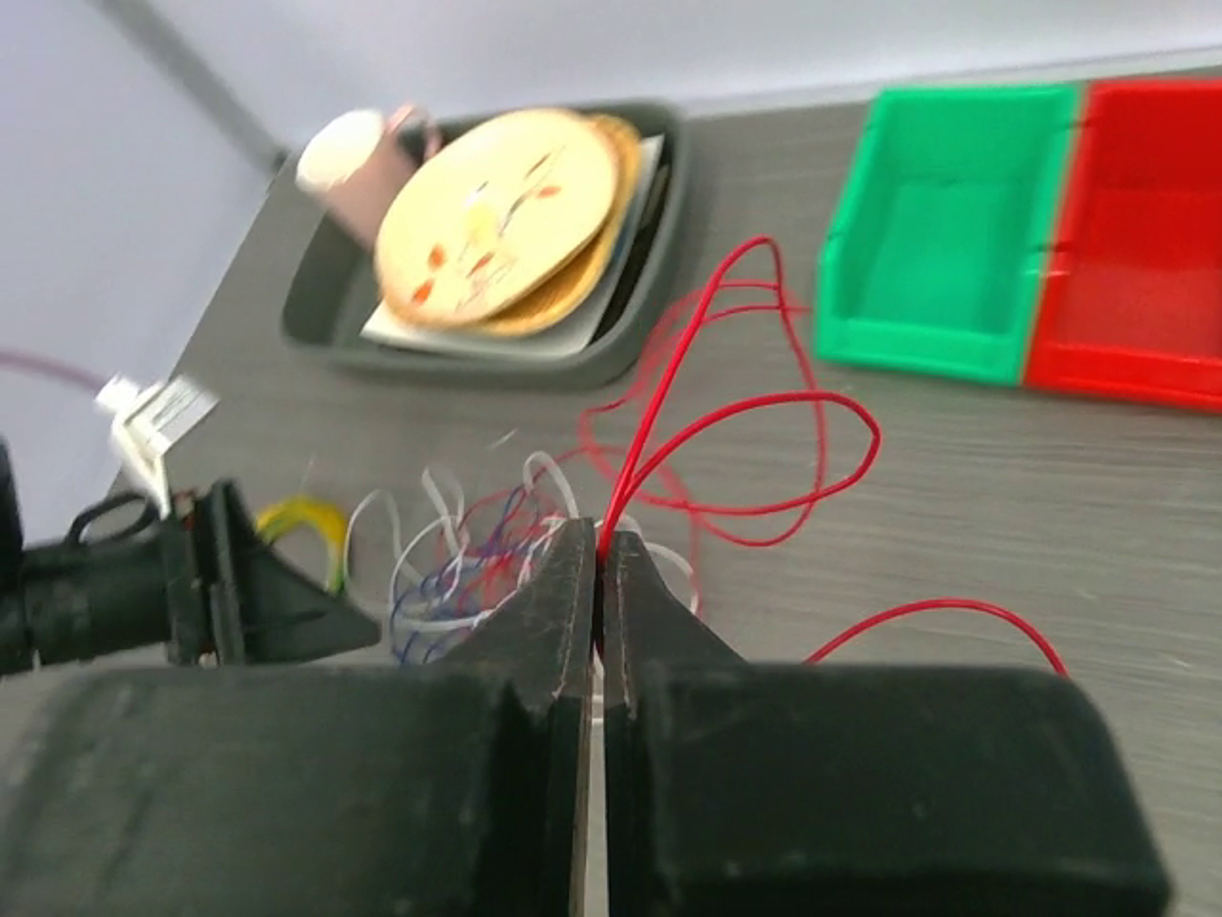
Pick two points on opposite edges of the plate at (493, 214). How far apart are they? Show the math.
Physical size ≈ 20.2 cm
Edge pixels: (386, 301), (598, 131)
Apparent size = sqrt((598 - 386)^2 + (301 - 131)^2) = 272 px
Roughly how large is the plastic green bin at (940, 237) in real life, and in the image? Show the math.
Physical size ≈ 18.2 cm
Edge pixels: (910, 369), (970, 89)
Apparent size = sqrt((970 - 910)^2 + (369 - 89)^2) = 286 px
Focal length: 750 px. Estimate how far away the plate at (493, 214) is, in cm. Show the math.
Depth = focal length * physical size / apparent size = 750 * 20.2 / 272 = 55.7 cm
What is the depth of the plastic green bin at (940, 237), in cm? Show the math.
Depth = focal length * physical size / apparent size = 750 * 18.2 / 286 = 47.7 cm
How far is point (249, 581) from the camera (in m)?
0.367
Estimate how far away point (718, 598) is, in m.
0.463
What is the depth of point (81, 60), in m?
0.719
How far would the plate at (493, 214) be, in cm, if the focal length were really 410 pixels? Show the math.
Depth = focal length * physical size / apparent size = 410 * 20.2 / 272 = 30.4 cm
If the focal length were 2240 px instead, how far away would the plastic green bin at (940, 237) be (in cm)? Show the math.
Depth = focal length * physical size / apparent size = 2240 * 18.2 / 286 = 142.5 cm
